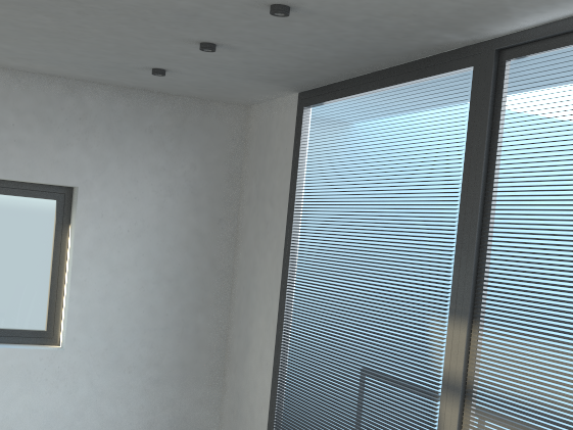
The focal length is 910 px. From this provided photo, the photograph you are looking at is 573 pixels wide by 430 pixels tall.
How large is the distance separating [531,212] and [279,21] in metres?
1.34

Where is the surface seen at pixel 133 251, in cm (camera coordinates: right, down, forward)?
(-105, 25, 623)

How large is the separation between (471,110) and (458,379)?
1158mm

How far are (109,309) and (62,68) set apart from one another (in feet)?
5.37

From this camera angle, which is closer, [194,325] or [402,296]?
[402,296]

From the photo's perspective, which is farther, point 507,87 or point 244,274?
point 244,274

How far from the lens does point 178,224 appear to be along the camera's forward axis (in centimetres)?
635

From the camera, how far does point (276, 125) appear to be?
601 cm

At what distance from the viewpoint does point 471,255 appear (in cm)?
383

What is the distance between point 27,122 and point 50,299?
1215mm

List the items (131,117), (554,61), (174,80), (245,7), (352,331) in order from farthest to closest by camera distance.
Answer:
(131,117) → (174,80) → (352,331) → (245,7) → (554,61)

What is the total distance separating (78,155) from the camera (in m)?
6.08

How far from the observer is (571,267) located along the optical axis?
3.24 meters

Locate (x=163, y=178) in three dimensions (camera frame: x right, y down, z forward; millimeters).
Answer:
(-850, -252, 6313)

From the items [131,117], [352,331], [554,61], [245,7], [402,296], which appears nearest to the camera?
[554,61]

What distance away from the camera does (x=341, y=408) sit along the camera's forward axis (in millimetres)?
4777

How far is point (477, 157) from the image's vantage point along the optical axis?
3.87 meters

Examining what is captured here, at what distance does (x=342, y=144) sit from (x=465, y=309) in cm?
157

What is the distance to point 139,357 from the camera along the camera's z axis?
20.5 feet

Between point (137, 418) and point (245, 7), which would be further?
point (137, 418)

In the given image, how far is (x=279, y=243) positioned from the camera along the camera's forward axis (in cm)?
577

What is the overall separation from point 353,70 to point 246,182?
1780 mm

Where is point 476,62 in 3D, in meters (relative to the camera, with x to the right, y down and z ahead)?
(0.82, -0.65, 3.95)
